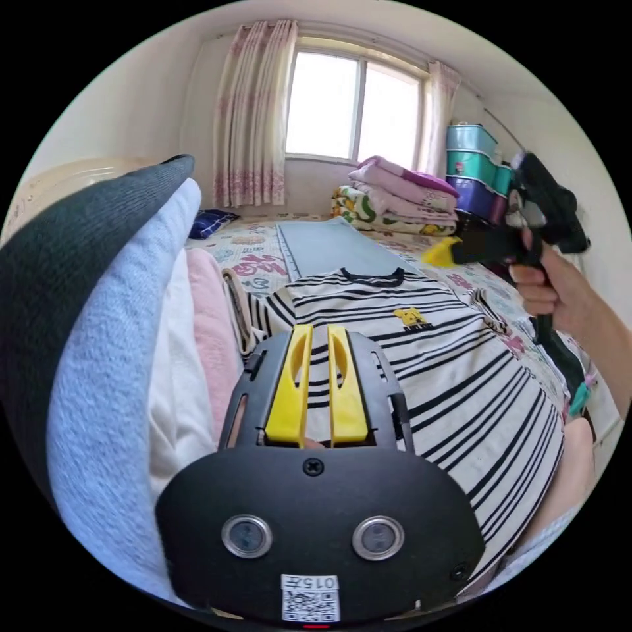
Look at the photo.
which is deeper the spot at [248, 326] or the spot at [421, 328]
The spot at [421, 328], it's more distant.
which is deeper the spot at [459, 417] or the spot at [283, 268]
The spot at [283, 268], it's more distant.
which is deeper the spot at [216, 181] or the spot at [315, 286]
The spot at [216, 181], it's more distant.
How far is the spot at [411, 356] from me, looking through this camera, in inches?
Approximately 13.6 inches.
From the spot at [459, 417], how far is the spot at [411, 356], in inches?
Just about 6.0 inches.
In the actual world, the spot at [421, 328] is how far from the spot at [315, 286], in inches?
Around 11.9 inches, point to point.
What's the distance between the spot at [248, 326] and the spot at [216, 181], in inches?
That's roughly 74.4 inches.
